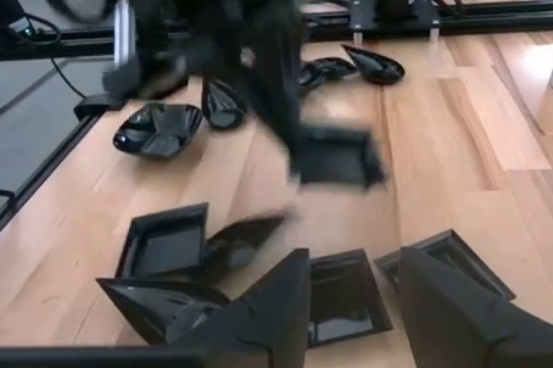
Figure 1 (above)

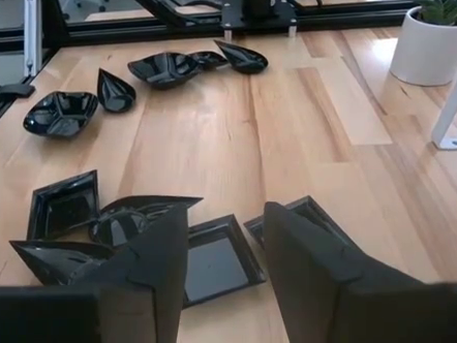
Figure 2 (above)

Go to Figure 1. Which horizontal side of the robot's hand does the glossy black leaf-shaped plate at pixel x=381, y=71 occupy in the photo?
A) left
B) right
B
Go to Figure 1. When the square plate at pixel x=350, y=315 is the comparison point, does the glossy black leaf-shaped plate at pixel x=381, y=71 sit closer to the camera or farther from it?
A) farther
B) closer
A
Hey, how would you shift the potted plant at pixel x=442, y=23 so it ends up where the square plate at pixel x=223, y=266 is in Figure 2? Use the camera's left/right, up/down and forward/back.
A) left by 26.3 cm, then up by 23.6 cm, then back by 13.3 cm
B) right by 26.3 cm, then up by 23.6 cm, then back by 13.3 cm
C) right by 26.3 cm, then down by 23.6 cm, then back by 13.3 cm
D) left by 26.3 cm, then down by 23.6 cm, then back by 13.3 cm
D
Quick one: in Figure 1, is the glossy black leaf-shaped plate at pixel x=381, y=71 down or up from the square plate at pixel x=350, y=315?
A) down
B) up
B
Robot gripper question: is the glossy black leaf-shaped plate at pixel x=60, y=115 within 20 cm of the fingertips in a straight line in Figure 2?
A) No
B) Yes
A
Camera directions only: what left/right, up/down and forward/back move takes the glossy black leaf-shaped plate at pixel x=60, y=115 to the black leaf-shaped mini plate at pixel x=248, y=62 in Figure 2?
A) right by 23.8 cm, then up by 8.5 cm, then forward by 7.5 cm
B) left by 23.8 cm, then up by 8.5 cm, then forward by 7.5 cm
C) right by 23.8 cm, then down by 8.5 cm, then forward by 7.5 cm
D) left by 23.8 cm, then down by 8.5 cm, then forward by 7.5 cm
A
